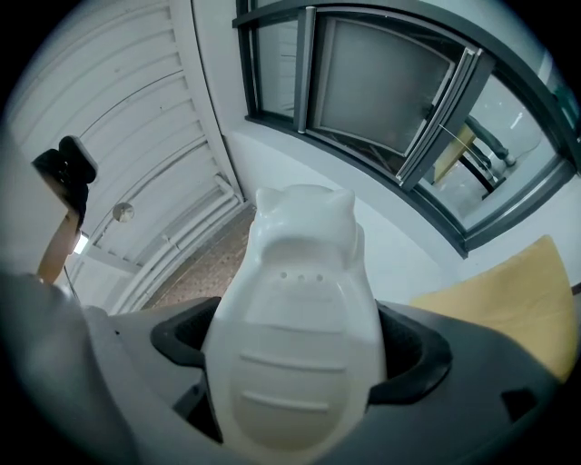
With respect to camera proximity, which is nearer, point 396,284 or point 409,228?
point 409,228

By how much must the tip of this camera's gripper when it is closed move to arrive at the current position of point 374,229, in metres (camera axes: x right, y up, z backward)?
(0.502, 0.078, -0.642)

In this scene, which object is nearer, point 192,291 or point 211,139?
point 211,139

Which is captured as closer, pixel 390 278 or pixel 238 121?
pixel 390 278

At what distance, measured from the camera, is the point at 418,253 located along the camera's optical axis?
0.603 meters

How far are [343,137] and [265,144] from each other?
0.591 meters

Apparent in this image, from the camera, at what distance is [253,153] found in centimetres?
107.6

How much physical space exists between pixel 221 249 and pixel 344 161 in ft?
5.761

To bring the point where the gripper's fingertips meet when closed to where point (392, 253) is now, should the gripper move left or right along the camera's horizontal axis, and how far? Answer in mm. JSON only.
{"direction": "right", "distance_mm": 647}

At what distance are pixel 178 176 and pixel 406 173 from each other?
2.101 metres

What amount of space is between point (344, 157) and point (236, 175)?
1466 millimetres

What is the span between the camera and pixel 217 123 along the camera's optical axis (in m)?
1.071

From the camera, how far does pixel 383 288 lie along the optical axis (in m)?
1.082

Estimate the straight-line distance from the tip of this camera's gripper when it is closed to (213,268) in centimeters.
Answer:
189.7

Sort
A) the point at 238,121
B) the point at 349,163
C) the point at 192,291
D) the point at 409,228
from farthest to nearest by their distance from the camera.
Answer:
the point at 192,291 → the point at 238,121 → the point at 349,163 → the point at 409,228

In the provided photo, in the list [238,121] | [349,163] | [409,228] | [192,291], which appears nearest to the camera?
[409,228]

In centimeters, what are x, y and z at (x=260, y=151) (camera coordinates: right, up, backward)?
(-23.9, 65.5, -99.1)

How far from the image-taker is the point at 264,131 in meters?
1.025

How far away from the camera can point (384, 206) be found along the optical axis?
681 millimetres

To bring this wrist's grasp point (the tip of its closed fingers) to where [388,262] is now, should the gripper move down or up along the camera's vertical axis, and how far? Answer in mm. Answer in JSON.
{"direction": "down", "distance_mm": 150}

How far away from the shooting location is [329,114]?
82.6 centimetres

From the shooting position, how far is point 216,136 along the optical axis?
1165mm

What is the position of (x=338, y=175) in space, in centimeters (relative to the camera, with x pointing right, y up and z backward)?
(28.3, 34.8, -77.2)

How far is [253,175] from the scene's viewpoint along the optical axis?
1387mm

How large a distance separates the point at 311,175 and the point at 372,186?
38.1 cm

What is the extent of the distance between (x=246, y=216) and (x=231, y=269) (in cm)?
78.7

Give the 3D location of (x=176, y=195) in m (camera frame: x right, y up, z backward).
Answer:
(-1.413, 0.468, -1.389)
